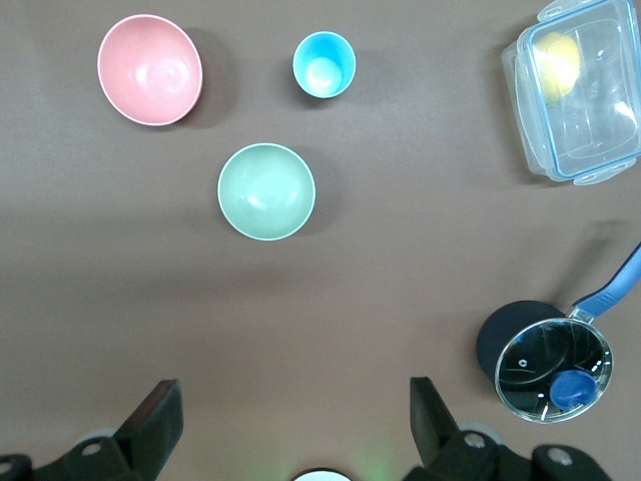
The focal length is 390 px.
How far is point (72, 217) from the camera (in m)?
0.600
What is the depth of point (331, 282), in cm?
62.4
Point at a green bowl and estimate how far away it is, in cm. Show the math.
Position in the image: (265, 182)
Edge pixels: (217, 191), (314, 191)
Size in the image = 314 - 217 = 97 px
Physical size ~ 13.8 cm
Distance from the camera = focal length * physical size / size in the image = 390 * 13.8 / 97 = 55.5 cm
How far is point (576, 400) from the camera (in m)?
0.540
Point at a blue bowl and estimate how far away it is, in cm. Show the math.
Position in the image: (324, 57)
Edge pixels: (324, 31), (324, 97)
Size in the image = 97 - 31 = 66 px
Physical size ~ 8.7 cm
Distance from the camera = focal length * physical size / size in the image = 390 * 8.7 / 66 = 51.4 cm
